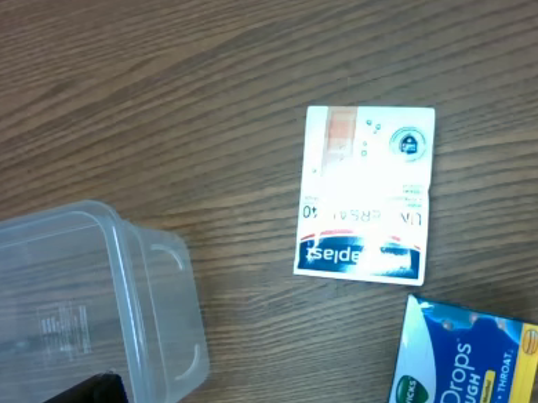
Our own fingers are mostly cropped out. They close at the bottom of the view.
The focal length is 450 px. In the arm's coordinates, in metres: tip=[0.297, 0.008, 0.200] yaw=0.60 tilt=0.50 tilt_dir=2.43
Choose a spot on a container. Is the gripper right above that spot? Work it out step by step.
Container: pixel (47, 298)
Spot straight below the gripper: (377, 302)
Error right in the picture: about -0.254 m
Error up in the picture: about -0.003 m
Picture right, in the arm's axes = (cos(yaw), sin(yaw)) = (cos(0.60), sin(0.60)) = (0.825, 0.565)
Picture up, in the arm's axes = (-sin(yaw), cos(yaw)) = (-0.565, 0.825)
Move = error right * picture right + error up * picture up = -0.254 * (0.825, 0.565) + (-0.003) * (-0.565, 0.825) = (-0.208, -0.146) m
Goal = tip + move = (0.297, 0.008) + (-0.208, -0.146) = (0.089, -0.138) m
Length of the move = sqrt((-0.208)^2 + (-0.146)^2) = 0.254 m
Lined up (within 0.02 m)? 0.254 >= 0.02, so no
